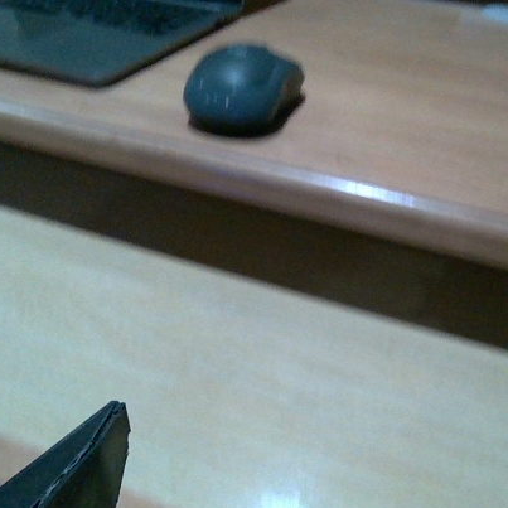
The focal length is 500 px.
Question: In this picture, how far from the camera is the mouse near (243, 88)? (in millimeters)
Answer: Approx. 299 mm

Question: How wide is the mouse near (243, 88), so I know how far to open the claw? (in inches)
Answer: Approx. 2.2 in

